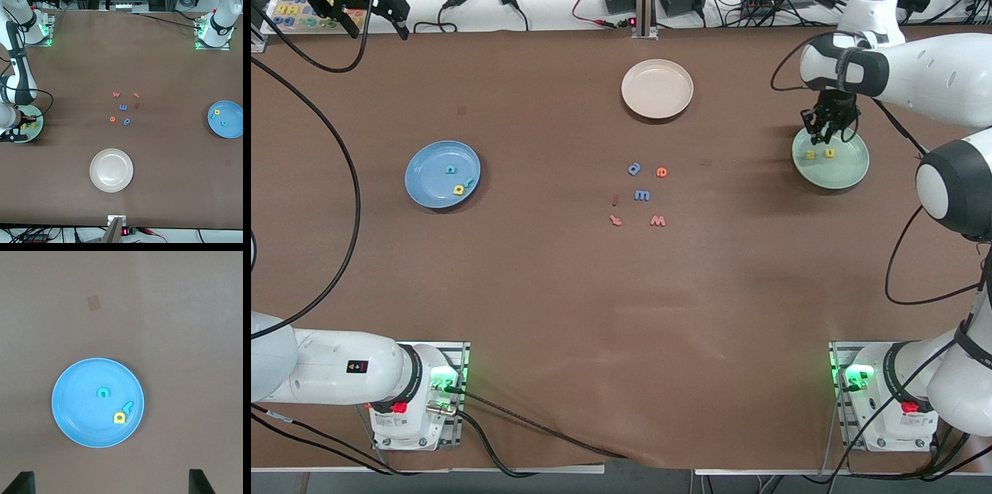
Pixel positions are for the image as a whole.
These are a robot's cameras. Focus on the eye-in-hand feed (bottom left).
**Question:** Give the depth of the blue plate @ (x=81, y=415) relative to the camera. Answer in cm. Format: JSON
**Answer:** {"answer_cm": 58.2}

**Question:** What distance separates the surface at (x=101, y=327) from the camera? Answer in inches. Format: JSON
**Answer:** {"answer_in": 22.2}

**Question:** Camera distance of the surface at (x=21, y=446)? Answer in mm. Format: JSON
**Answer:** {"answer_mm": 595}

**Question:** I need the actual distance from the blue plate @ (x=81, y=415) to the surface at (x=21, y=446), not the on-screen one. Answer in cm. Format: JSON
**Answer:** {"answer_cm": 15.7}

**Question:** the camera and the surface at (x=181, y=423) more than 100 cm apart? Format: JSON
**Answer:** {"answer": false}

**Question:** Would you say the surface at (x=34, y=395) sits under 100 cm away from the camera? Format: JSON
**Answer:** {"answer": true}

